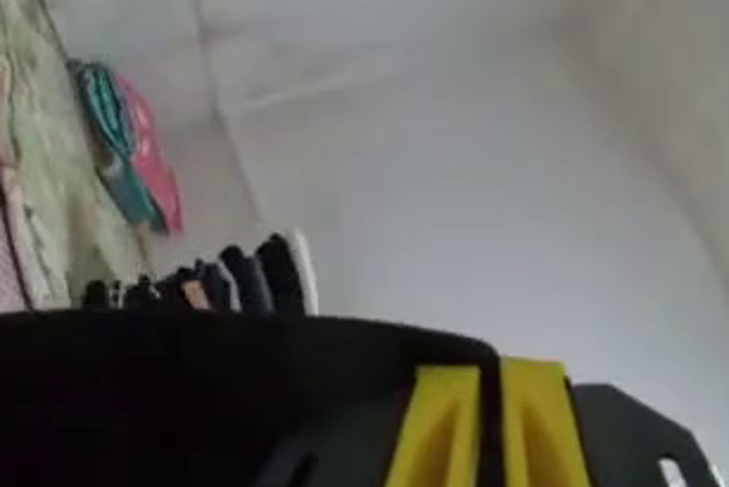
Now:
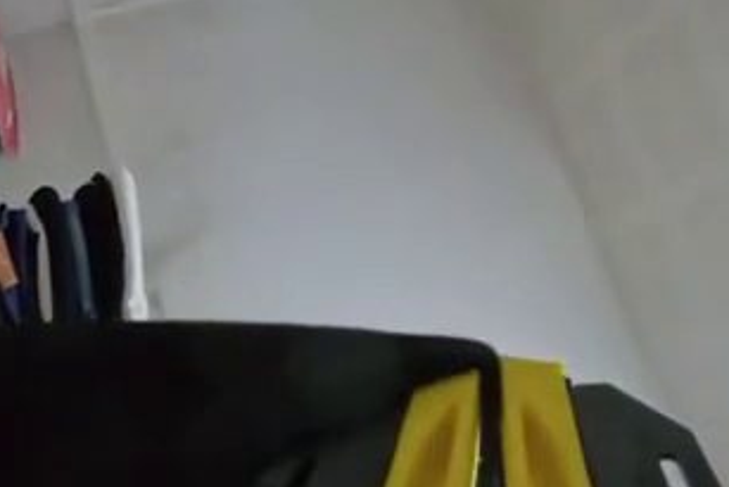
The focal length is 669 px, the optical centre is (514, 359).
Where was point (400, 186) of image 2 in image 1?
[532, 240]
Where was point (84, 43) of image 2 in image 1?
[231, 133]
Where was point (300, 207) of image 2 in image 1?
[442, 266]
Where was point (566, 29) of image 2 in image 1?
[669, 78]
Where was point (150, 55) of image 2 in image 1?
[293, 139]
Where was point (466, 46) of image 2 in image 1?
[579, 104]
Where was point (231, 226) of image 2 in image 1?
[381, 287]
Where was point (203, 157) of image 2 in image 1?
[350, 227]
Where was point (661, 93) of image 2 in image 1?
out of view
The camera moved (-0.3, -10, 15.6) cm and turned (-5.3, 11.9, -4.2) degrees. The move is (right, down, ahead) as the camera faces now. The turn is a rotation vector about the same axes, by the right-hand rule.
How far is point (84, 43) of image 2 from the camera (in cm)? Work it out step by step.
In image 1: (231, 133)
Lens distortion: too large to triangulate
Depth ≈ 201.5 cm
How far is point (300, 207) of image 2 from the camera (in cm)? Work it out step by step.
In image 1: (442, 266)
Lens distortion: too large to triangulate
Depth ≈ 243.4 cm
